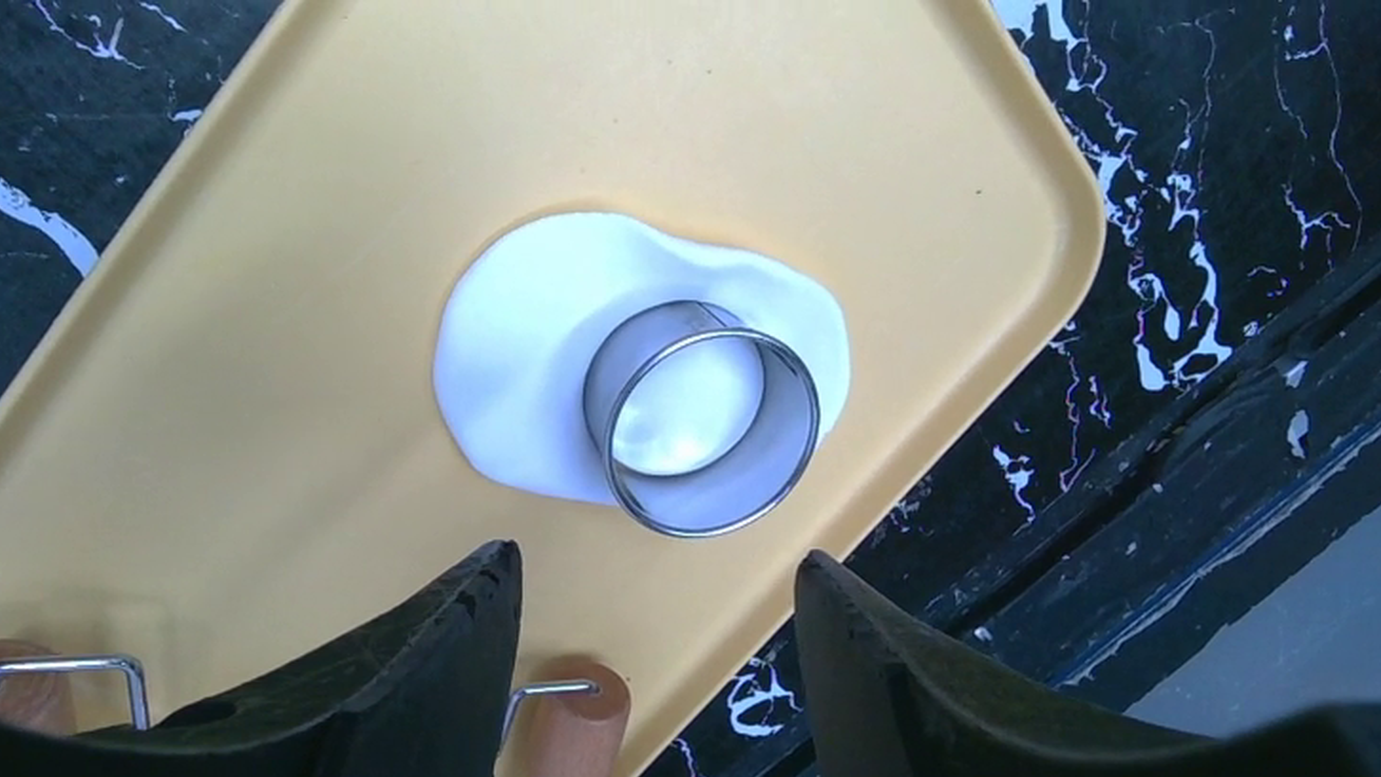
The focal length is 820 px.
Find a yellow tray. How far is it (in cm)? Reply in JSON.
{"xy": [209, 492], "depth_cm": 21.5}
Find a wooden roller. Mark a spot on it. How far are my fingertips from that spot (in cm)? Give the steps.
Where the fingertips would meet: at (653, 561), depth ≈ 14.9 cm
Wooden roller: at (578, 726), depth ≈ 25.3 cm
Forward = object depth - fingertip depth = 25.3 - 14.9 = 10.4 cm
Right of the fingertips ≈ -2.5 cm
Down from the fingertips ≈ 6.3 cm
Distance = √(forward² + right² + down²) = √(10.4² + (-2.5)² + 6.3²) = 12.4 cm
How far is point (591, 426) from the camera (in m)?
0.229
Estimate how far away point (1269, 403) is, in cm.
34.4
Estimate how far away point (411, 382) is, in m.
0.219
